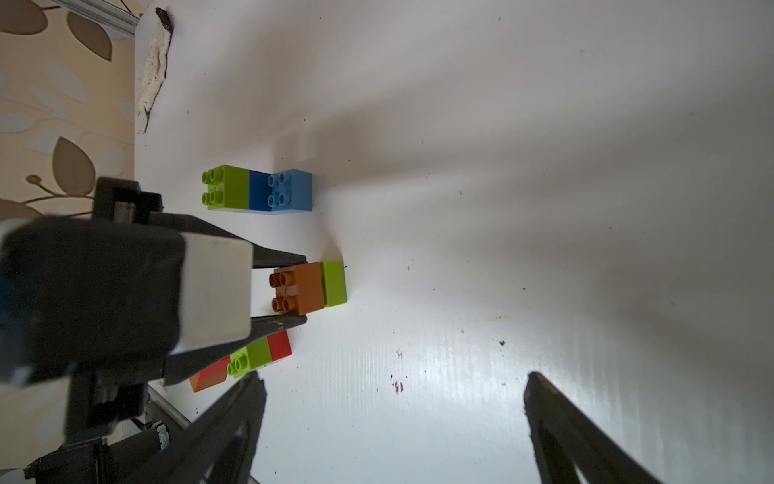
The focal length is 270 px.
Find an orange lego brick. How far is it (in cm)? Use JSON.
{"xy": [296, 283], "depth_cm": 18.2}
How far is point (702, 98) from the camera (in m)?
0.103
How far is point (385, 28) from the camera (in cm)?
18.8
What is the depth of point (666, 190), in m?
0.108
